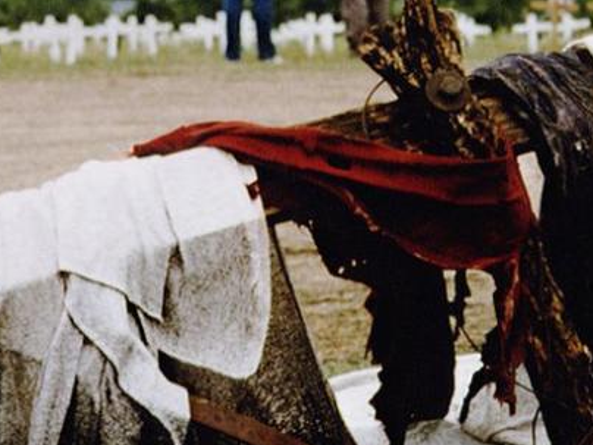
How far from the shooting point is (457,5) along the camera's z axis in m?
31.8

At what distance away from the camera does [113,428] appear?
381cm

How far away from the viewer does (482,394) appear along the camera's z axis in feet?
14.8

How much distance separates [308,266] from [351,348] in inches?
70.6

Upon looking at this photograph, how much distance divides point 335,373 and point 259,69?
1070 cm

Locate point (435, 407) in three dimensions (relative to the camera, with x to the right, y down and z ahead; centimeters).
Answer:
(30, 40, 412)

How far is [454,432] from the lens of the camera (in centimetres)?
447

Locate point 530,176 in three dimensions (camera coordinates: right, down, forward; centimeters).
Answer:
(103, -20, 837)

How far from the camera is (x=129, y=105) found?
14.3m

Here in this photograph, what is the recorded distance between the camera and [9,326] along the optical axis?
373 centimetres

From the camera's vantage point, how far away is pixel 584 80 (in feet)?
13.1

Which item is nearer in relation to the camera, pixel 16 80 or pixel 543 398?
pixel 543 398

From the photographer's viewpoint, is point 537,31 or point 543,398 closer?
point 543,398

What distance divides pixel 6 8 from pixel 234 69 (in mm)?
23387

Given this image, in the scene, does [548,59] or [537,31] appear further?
[537,31]

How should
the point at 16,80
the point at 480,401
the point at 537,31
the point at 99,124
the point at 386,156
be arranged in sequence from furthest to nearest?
the point at 537,31, the point at 16,80, the point at 99,124, the point at 480,401, the point at 386,156

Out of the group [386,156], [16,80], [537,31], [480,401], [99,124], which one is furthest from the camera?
[537,31]

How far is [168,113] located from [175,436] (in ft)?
32.5

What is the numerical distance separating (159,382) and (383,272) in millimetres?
514

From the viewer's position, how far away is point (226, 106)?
13667 mm

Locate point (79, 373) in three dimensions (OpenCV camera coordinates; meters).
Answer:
(-0.42, 0.30, 3.76)

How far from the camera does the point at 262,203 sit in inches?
152

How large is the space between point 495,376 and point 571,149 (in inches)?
19.6
